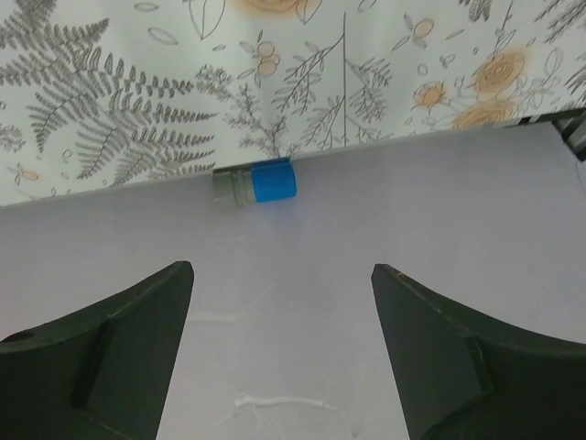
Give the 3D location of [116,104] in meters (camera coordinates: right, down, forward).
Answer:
(-0.087, -0.061, 0.183)

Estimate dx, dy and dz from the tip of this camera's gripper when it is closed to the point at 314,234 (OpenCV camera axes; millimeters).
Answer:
(23, -10, 117)

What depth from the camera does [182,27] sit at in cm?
15.3

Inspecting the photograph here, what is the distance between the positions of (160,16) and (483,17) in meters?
0.149

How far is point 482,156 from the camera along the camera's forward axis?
0.290 meters

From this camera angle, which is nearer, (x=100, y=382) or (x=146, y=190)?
(x=100, y=382)

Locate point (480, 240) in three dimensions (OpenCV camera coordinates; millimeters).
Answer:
(142, 13, 260)

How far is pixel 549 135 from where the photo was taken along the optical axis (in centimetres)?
29.8

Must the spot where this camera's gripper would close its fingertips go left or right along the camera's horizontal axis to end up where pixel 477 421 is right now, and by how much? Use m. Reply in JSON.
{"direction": "right", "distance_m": 0.039}

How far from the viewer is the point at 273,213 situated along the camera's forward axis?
27.5cm

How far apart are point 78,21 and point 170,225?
155 millimetres

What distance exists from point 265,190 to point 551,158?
23.4 cm

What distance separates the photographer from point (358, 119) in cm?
22.0

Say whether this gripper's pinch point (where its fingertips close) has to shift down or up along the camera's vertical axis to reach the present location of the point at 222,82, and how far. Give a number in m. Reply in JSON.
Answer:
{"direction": "up", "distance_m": 0.089}

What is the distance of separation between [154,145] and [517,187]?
26.8cm

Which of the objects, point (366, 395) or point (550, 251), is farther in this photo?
point (550, 251)

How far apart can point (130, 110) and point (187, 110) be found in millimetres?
29

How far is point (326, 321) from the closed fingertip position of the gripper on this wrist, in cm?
10.5

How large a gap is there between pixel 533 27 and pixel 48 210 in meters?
0.341

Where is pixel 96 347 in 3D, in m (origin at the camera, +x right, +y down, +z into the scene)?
(-0.039, 0.026, 0.074)

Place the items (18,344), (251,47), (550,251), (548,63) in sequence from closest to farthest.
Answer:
(18,344) < (251,47) < (548,63) < (550,251)

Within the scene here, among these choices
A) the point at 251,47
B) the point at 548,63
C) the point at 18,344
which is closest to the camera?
the point at 18,344

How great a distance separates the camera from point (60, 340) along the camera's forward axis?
0.216 feet

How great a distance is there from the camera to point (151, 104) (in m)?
0.186

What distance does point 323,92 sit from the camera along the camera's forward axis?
196 millimetres

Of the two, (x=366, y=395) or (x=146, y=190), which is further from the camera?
(x=146, y=190)

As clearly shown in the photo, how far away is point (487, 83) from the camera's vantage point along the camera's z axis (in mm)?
209
